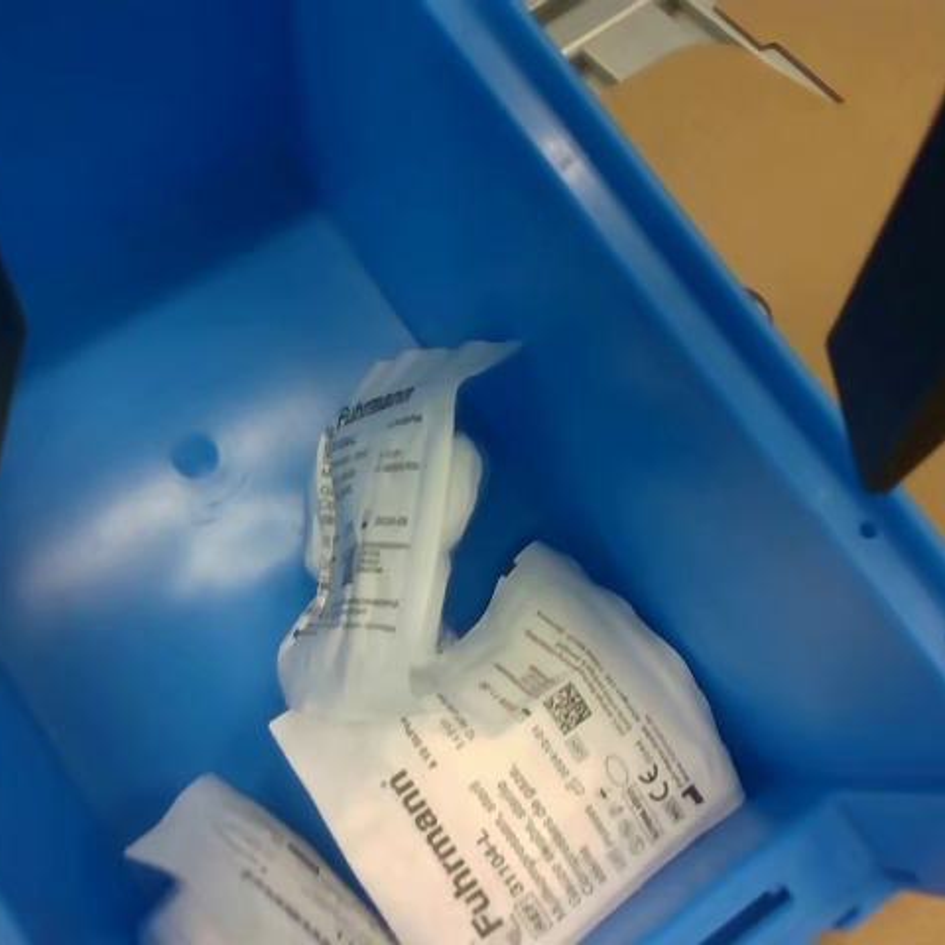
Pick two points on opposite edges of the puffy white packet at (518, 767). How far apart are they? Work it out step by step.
True size ≈ 8.2 cm
Edges: (358, 876), (679, 658)
Size in the image = √((679 - 358)² + (876 - 658)²) = 388 px
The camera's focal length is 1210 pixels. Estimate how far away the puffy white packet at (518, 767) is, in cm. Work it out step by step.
Distance = focal length · true size / size in the image = 1210 · 8.2 / 388 = 25.6 cm
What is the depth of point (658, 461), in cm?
21.8
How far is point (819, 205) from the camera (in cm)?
35.0
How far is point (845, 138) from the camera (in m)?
0.359
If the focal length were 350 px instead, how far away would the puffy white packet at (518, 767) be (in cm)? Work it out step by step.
Distance = focal length · true size / size in the image = 350 · 8.2 / 388 = 7.4 cm
